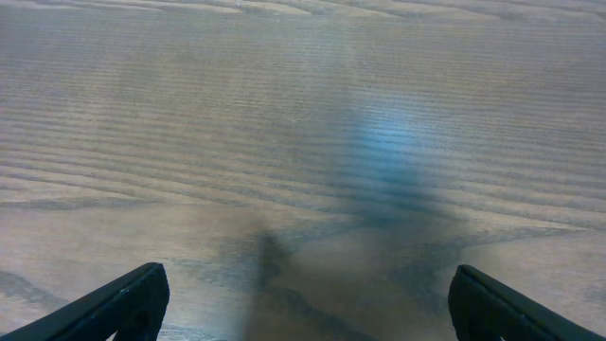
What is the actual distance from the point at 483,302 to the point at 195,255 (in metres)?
0.15

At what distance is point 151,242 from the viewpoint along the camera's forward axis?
18.0cm

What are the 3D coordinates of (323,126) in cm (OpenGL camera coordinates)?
(1.2, 3.1, -21.3)

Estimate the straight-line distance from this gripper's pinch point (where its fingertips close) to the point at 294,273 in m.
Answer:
0.08

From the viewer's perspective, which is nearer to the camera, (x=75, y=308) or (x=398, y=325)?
(x=75, y=308)

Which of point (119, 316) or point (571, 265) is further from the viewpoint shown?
point (571, 265)

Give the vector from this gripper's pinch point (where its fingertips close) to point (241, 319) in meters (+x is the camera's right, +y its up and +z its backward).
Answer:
(-0.032, -0.044, -0.065)

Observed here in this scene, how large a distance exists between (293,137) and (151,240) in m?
0.11

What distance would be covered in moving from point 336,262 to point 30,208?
0.19 m

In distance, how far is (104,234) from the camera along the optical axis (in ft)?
0.60

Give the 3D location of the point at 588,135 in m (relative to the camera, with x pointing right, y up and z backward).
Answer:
(0.188, 0.023, -0.202)

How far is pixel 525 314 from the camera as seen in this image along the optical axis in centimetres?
6.4

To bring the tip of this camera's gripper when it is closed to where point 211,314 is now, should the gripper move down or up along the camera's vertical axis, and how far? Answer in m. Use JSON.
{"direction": "down", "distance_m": 0.042}

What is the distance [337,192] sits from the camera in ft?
0.62

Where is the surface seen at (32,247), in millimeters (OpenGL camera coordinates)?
(-162, -46, -181)

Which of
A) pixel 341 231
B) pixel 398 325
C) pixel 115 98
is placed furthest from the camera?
pixel 115 98

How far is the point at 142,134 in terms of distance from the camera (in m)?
0.21

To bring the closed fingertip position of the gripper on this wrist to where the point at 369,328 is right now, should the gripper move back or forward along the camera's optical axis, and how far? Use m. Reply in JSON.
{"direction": "forward", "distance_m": 0.061}

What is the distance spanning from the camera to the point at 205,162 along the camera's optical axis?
0.20 metres

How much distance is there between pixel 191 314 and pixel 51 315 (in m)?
0.11

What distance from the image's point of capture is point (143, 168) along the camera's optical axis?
203mm

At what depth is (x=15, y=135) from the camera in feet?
0.72

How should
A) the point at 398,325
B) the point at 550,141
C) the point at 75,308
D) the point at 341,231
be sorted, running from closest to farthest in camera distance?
the point at 75,308
the point at 398,325
the point at 341,231
the point at 550,141

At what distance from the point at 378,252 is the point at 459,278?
0.09 m

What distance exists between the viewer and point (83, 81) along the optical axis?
23.9 centimetres

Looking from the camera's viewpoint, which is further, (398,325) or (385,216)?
(385,216)

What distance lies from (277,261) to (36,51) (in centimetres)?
27.4
